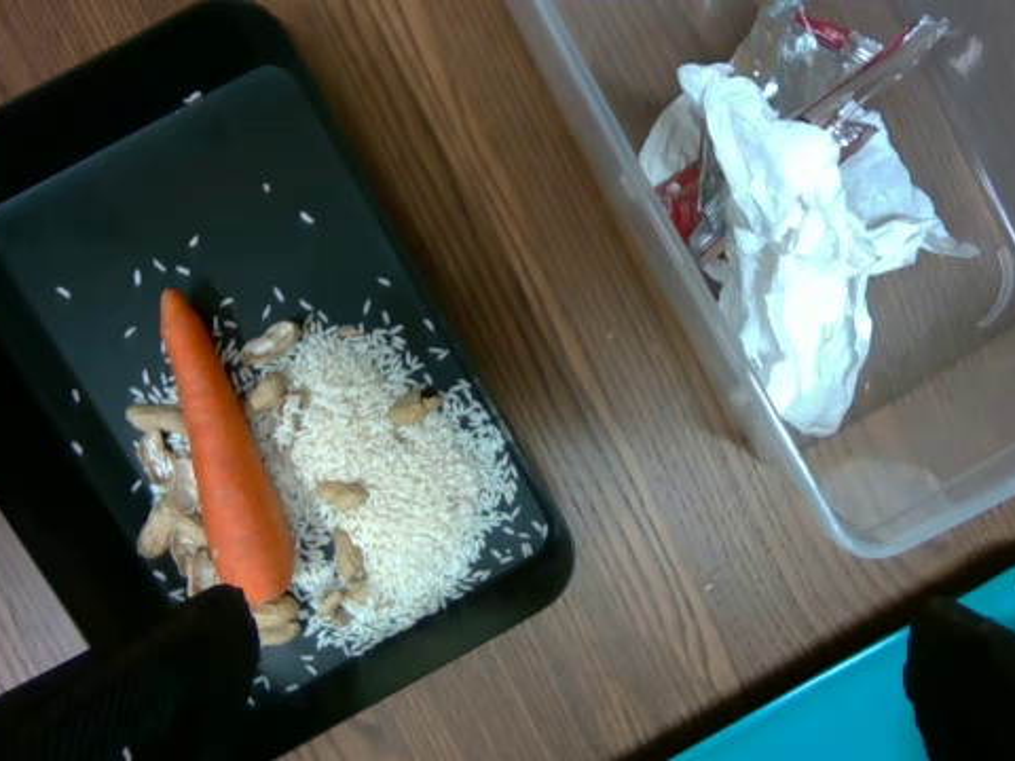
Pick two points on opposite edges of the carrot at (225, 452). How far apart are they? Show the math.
Real span ≈ 13.3 cm
Edges: (180, 295), (268, 600)
Span in pixels = √((268 - 180)² + (600 - 295)²) = 317 px
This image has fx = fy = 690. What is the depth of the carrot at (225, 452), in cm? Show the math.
Distance = focal length · real span / span in pixels = 690 · 13.3 / 317 = 28.9 cm
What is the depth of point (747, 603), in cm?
32.7
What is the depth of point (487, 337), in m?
0.311
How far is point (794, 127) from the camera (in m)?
0.234
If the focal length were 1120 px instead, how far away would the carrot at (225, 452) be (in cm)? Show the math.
Distance = focal length · real span / span in pixels = 1120 · 13.3 / 317 = 47.0 cm
